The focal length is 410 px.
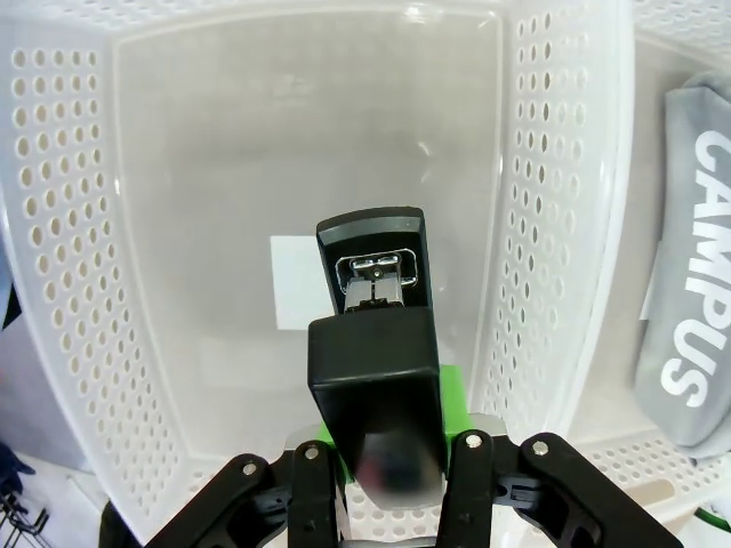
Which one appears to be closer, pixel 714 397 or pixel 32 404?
pixel 714 397

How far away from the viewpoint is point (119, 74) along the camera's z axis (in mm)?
155

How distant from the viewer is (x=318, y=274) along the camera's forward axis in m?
0.20

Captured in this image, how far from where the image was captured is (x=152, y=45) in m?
0.15

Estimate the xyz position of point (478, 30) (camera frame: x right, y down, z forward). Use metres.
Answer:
(0.048, -0.109, 0.152)

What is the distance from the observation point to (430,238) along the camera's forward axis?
0.19 m

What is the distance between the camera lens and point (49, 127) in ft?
0.41

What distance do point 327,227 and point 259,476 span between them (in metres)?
0.07

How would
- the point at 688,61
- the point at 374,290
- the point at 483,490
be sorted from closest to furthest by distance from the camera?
the point at 483,490 → the point at 374,290 → the point at 688,61

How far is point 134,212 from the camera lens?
183mm

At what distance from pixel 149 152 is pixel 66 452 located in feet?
7.18

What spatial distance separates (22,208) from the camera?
0.386 ft

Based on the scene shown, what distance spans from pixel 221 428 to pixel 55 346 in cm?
12.5

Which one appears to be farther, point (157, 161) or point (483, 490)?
point (157, 161)

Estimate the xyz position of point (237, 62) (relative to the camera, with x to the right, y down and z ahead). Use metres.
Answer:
(-0.057, -0.096, 0.158)

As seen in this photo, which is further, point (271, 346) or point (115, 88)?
point (271, 346)

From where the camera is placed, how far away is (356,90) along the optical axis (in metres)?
0.16

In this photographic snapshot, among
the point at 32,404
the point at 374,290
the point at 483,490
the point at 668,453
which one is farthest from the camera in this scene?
the point at 32,404

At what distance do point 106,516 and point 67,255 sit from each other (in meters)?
2.34

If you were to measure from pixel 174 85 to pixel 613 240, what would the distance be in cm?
18.8

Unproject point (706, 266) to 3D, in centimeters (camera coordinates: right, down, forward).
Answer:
(17.4, -0.8, 16.2)

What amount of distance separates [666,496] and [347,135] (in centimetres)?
29.8

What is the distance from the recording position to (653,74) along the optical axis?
156 mm
